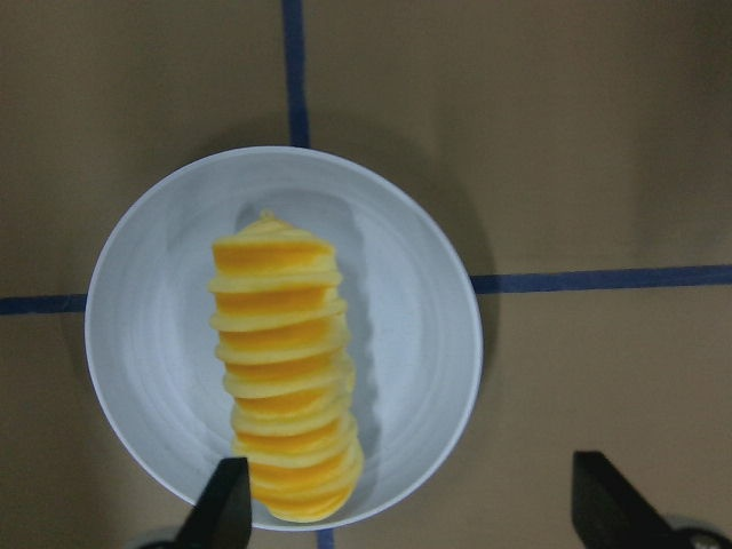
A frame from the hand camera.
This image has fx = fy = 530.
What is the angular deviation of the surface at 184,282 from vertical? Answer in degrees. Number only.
82
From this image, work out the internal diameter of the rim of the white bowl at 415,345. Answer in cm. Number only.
19.2
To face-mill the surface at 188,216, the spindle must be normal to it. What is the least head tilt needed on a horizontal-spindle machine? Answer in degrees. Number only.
46
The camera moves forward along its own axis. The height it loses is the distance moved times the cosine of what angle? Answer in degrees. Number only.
13
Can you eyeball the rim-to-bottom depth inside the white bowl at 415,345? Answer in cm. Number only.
2.8
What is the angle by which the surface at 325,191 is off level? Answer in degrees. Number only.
44
